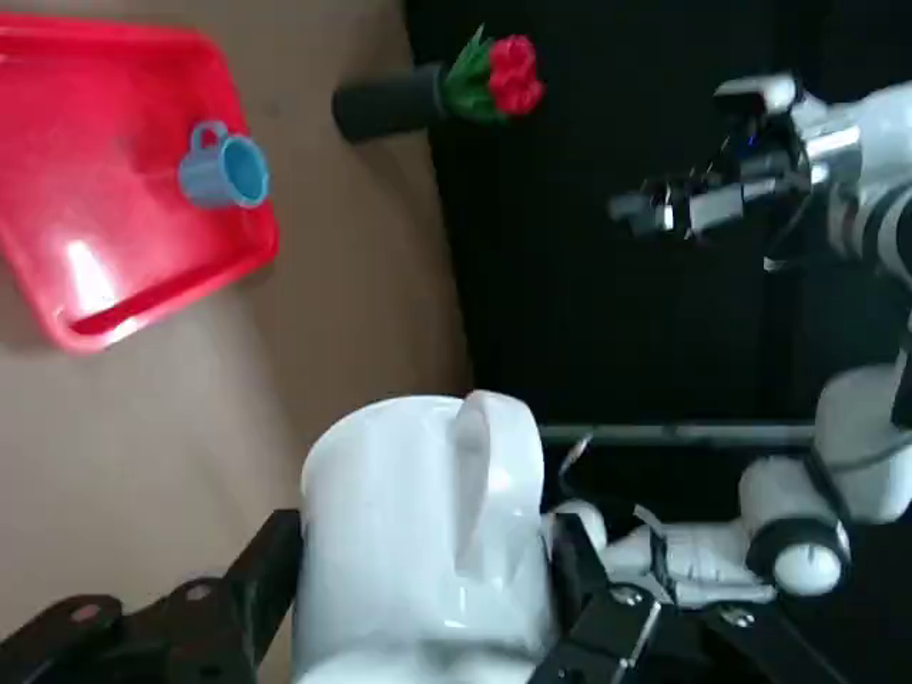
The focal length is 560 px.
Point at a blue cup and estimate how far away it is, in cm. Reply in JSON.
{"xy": [223, 174], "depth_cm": 59.2}
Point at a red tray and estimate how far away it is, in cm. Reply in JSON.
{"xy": [106, 245], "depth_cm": 52.7}
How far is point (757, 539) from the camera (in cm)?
62.8
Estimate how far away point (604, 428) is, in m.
1.516
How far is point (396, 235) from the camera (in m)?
1.137
